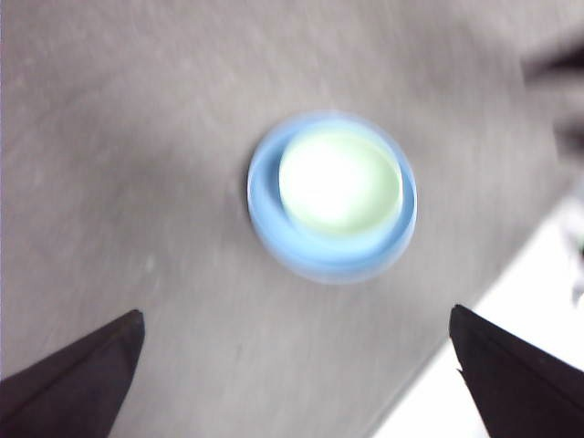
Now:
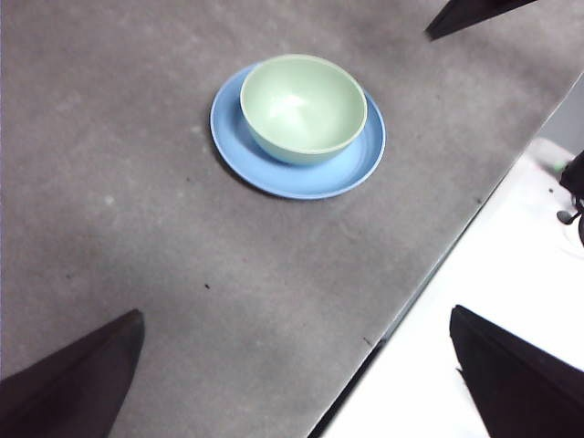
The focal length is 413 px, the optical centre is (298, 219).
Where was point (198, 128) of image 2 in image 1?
[234, 186]
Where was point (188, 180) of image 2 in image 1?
[222, 244]
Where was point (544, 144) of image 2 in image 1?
[572, 210]
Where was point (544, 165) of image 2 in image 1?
[568, 234]
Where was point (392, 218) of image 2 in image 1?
[414, 290]
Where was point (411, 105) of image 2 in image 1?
[444, 160]
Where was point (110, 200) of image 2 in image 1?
[150, 264]
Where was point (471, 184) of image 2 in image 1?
[493, 254]
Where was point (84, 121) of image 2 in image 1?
[123, 175]
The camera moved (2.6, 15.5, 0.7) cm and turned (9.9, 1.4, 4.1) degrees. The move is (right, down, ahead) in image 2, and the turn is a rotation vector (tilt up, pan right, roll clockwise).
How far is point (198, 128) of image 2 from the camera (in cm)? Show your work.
Same point in image 1: (234, 186)
Lens distortion: small
Without the rotation = (234, 186) rotated by (-9.9, -1.4, -4.1) degrees = (224, 263)
Shift in y = 263 − 128 = 135 px
Pixels from centre = 263 − 219 = 44 px
Depth = (focal length × move down − pixels from centre × move ahead) / shift = (413 × 15.5 − 44 × 0.7) / 135 = (6401.5 − 30.8) / 135 = 6370.7 / 135 = 47.2 cm
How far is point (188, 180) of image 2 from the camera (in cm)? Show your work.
Same point in image 1: (222, 244)
Lens distortion: small
Without the rotation = (222, 244) rotated by (-9.9, -1.4, -4.1) degrees = (214, 323)
Shift in y = 323 − 180 = 143 px
Pixels from centre = 323 − 219 = 104 px
Depth = (focal length × move down − pixels from centre × move ahead) / shift = (413 × 15.5 − 104 × 0.7) / 143 = (6401.5 − 72.8) / 143 = 6328.7 / 143 = 44.3 cm
